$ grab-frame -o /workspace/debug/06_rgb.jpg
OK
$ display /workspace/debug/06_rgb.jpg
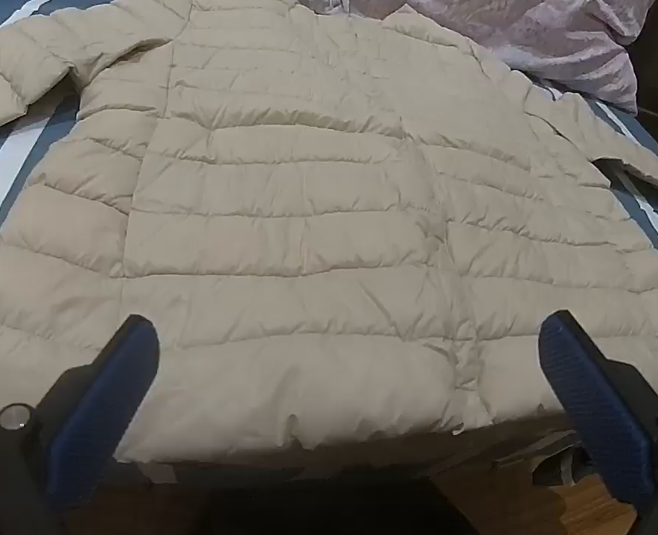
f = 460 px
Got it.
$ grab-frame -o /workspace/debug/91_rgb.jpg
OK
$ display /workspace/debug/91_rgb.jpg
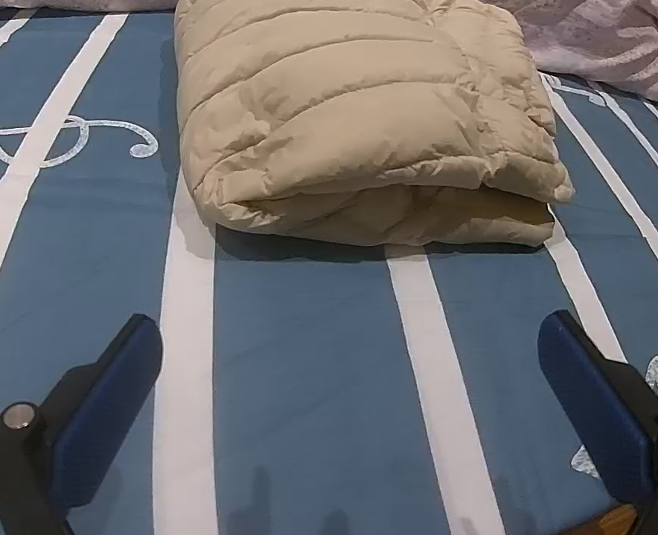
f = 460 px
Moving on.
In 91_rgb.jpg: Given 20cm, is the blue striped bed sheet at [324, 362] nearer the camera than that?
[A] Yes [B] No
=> B
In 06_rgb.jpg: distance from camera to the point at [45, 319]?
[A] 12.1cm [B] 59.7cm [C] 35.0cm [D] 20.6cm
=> D
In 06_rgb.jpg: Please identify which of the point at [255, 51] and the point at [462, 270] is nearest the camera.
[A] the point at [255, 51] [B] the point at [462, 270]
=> B
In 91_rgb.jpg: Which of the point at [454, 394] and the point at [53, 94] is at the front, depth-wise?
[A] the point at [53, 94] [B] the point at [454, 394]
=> B
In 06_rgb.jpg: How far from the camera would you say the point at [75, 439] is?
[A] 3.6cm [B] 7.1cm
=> B
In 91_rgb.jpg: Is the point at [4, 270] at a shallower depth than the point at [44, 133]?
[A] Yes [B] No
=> A
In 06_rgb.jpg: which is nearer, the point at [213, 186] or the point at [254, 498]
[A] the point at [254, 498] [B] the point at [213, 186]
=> B
